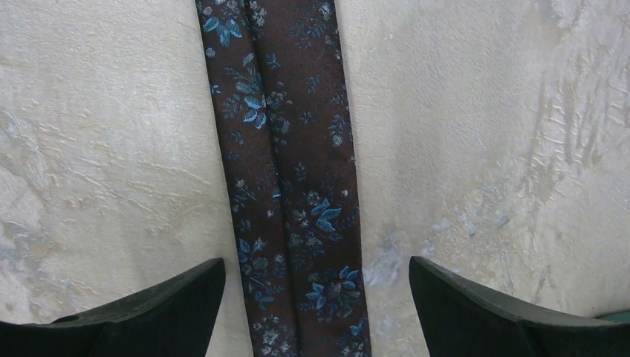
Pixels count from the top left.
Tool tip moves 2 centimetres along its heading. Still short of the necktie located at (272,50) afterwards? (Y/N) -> Y.
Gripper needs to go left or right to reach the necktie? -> Left.
